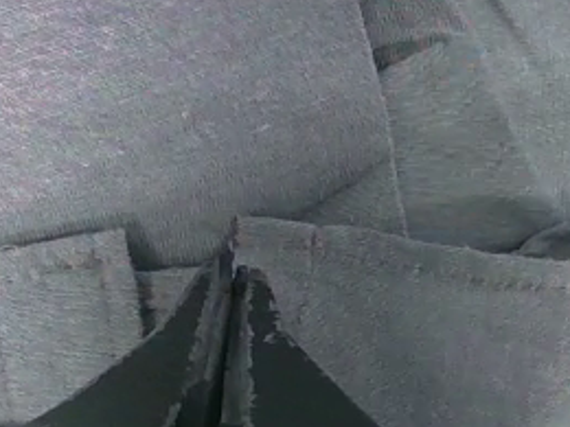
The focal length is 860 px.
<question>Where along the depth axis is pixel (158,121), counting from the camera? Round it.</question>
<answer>6 in from the camera.</answer>
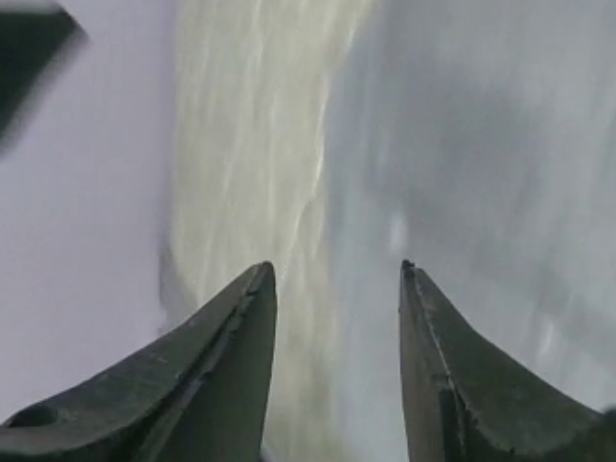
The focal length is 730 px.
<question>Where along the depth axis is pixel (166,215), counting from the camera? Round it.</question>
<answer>33 in from the camera.</answer>
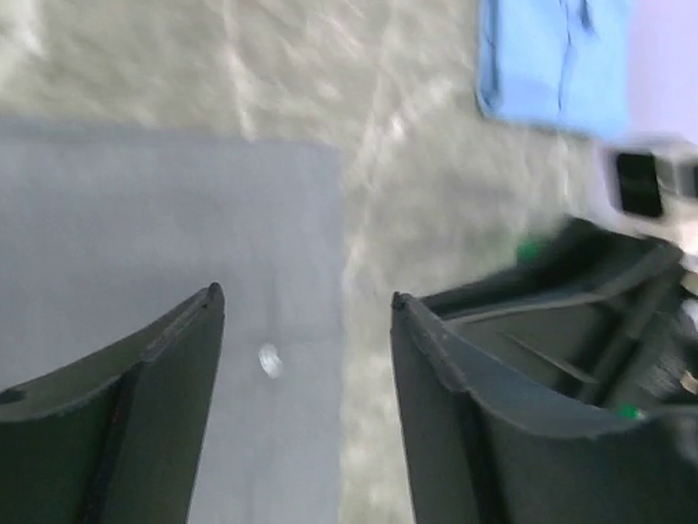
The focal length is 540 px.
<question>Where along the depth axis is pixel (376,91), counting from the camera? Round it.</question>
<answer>16 in from the camera.</answer>
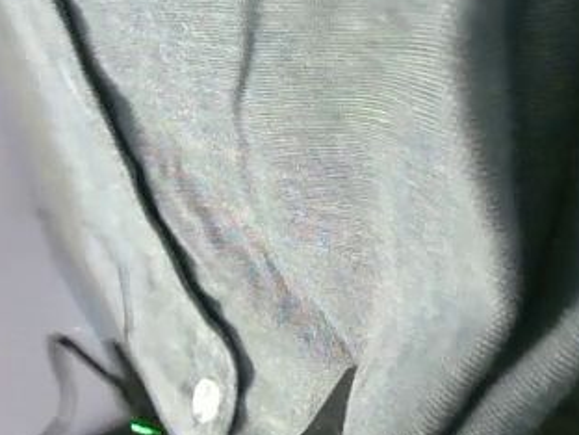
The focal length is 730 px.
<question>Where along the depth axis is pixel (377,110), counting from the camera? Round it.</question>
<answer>4 in from the camera.</answer>
